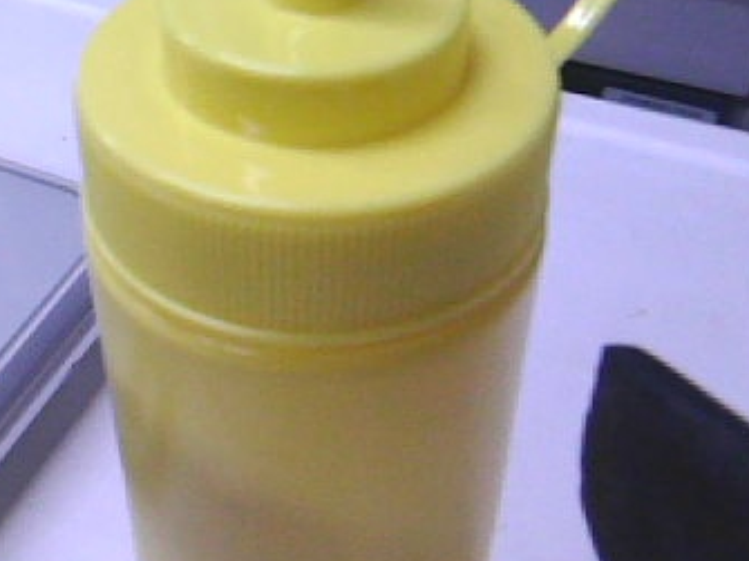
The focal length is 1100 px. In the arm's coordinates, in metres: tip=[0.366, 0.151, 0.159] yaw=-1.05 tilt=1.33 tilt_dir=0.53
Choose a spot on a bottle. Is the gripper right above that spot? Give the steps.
Bottle: pixel (314, 296)
Where the gripper would land: below the image
Offset right in the image ≈ 0.009 m
Offset up in the image ≈ 0.018 m
Image right, in the arm's axes = (cos(yaw), sin(yaw)) = (cos(-1.05), sin(-1.05)) = (0.498, -0.867)
Image up, in the arm's axes = (-sin(yaw), cos(yaw)) = (0.867, 0.498)
Move = offset right · image right + offset up · image up = 0.009 · (0.498, -0.867) + 0.018 · (0.867, 0.498) = (0.020, 0.001) m
Target = tip + move = (0.366, 0.151) + (0.020, 0.001) = (0.386, 0.152) m
Length of the move = √(0.020² + 0.001²) = 0.02002 m
Lined up (within 0.02 m)? 0.02002 ≥ 0.02, so no
